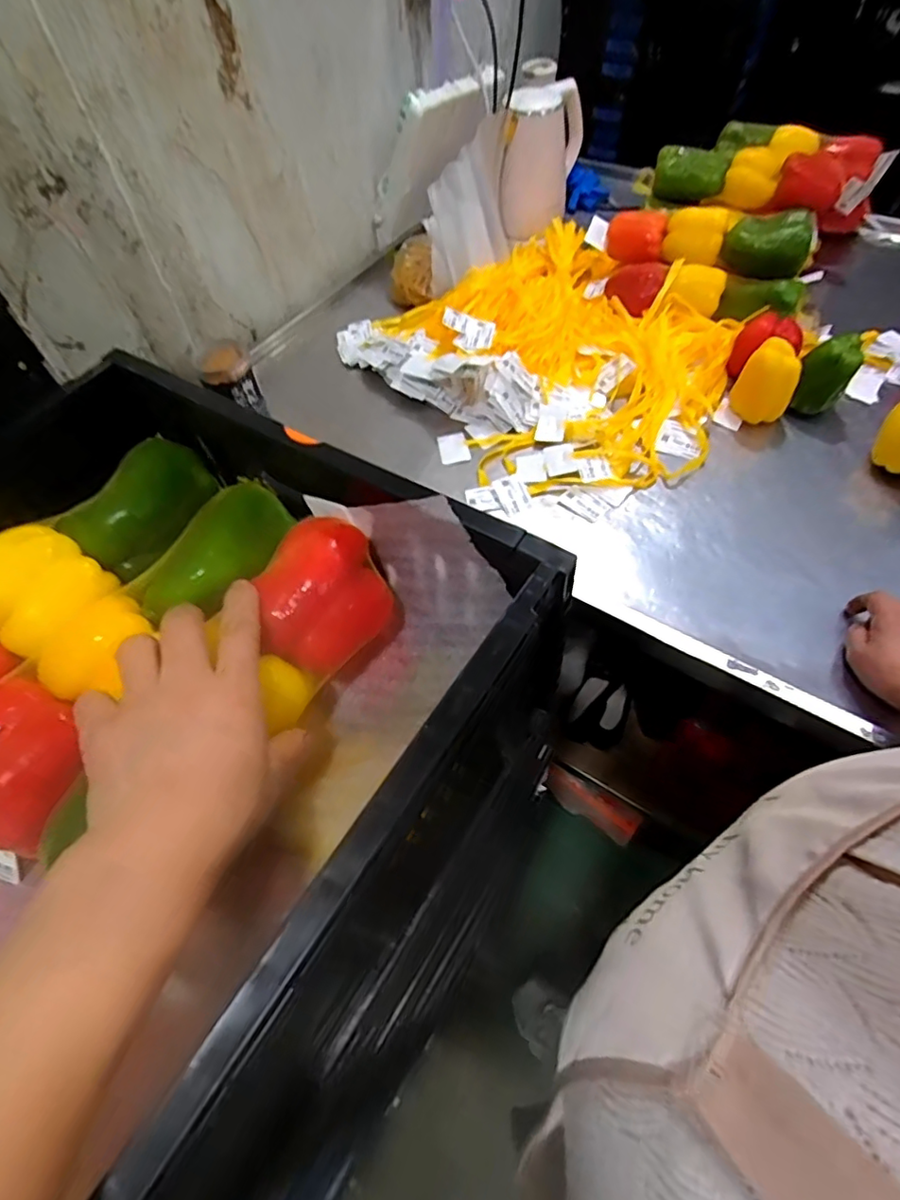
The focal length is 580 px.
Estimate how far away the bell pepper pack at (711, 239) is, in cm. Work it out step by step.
Endpoints: (605, 239), (817, 248)
Physical size ≈ 34.5 cm
Size in pixels = √((817 − 605)² + (248 − 239)²) = 212 px
Depth = focal length × physical size ÷ size in pixels = 580 × 34.5 ÷ 212 = 94.4 cm
